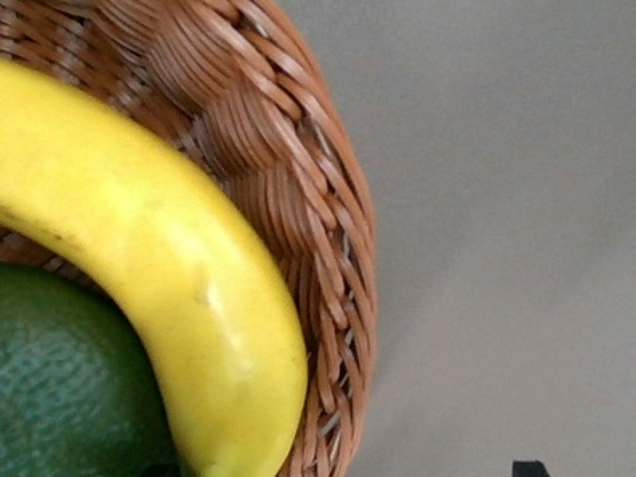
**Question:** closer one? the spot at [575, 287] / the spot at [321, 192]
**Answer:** Pretty sure it's the spot at [321, 192].

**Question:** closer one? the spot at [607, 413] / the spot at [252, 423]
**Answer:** Pretty sure it's the spot at [252, 423].

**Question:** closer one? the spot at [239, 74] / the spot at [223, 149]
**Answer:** Pretty sure it's the spot at [239, 74].

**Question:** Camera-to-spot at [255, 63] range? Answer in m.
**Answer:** It's about 0.138 m away.

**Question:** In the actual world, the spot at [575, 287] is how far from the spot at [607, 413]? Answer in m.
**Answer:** Close to 0.061 m.

